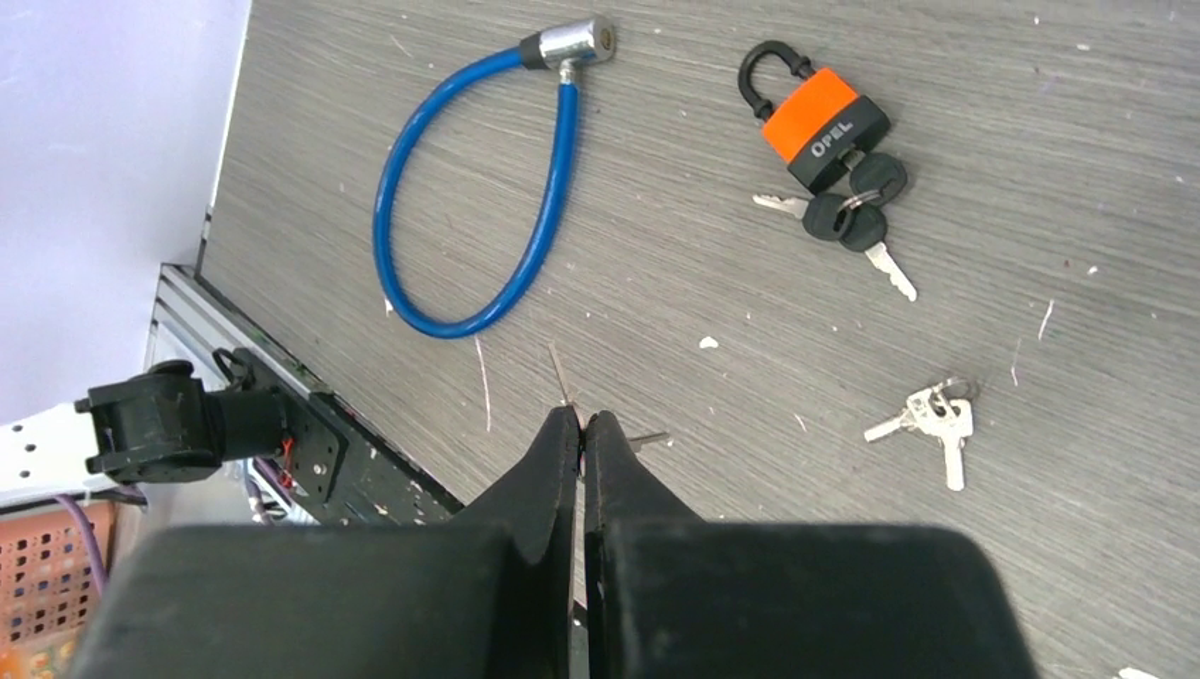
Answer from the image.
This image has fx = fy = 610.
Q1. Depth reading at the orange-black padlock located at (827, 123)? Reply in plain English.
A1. Looks like 11.1 inches.

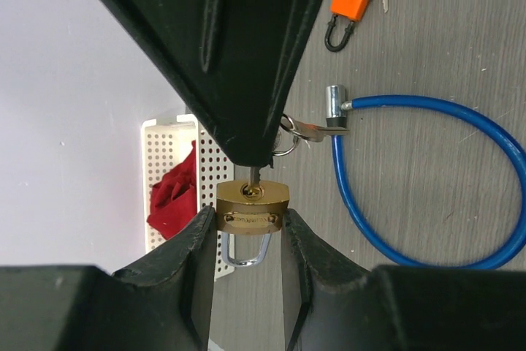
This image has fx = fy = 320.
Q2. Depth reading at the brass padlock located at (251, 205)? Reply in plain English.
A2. Looks like 4.9 inches.

